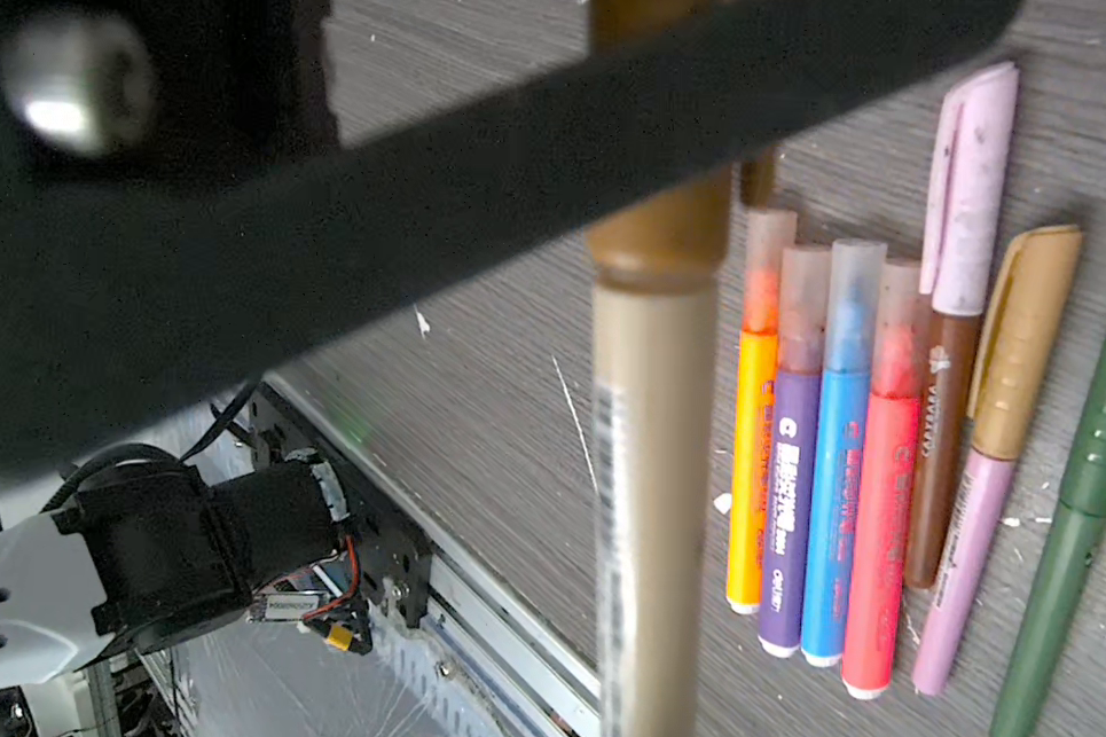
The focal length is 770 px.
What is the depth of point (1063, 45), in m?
0.184
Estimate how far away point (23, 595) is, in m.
0.344
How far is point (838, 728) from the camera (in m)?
0.276
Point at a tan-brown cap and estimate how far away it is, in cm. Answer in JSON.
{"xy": [1033, 282], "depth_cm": 19.0}
